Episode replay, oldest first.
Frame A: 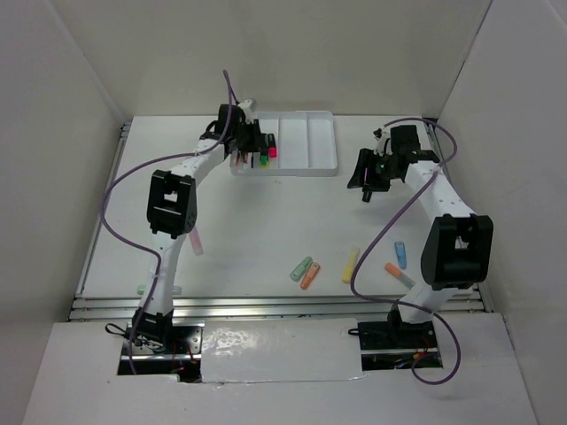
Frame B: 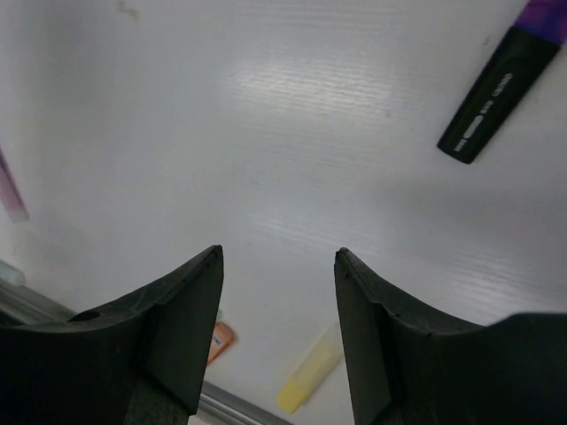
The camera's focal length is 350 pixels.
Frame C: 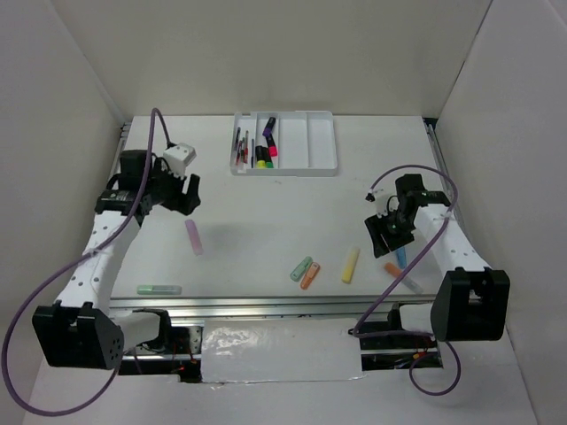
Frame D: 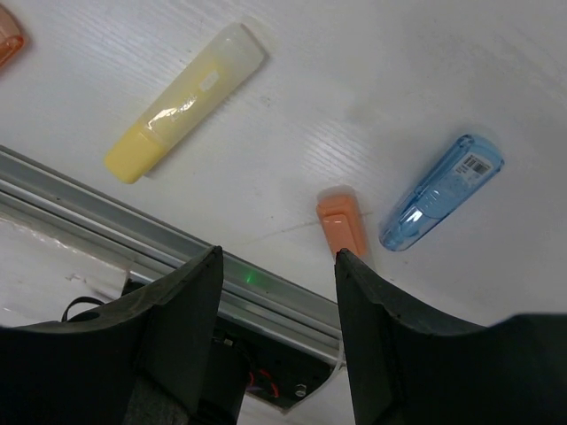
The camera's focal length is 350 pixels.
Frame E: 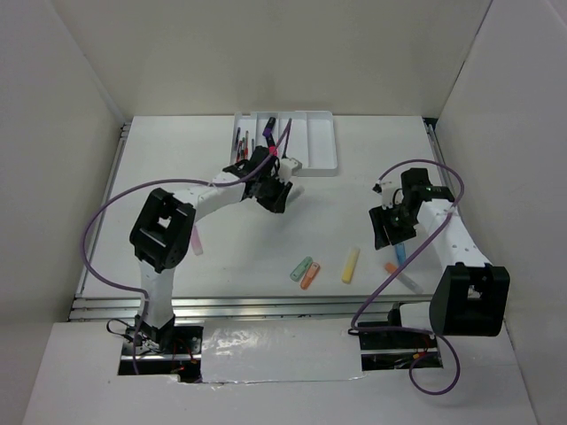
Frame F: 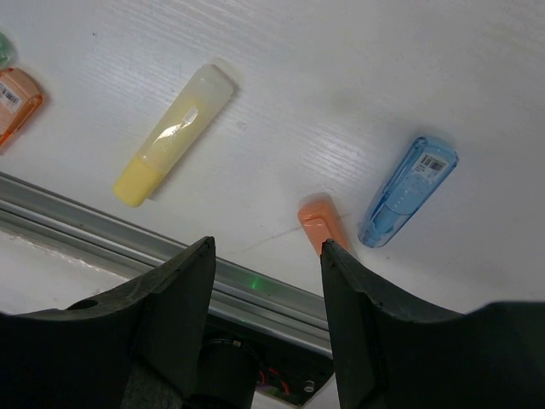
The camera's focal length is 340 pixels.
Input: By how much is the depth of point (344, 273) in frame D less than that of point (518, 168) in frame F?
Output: 73 millimetres.
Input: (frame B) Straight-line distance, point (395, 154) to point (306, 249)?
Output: Roughly 107 millimetres.
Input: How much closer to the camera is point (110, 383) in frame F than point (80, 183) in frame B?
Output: 338 millimetres.
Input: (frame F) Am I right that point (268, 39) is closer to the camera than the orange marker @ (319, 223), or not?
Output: Yes.
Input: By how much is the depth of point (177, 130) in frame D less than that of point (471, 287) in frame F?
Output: 59 millimetres.
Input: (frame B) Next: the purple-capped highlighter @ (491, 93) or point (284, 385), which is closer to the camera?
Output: The purple-capped highlighter @ (491, 93).
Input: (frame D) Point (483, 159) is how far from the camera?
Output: Roughly 176 millimetres.
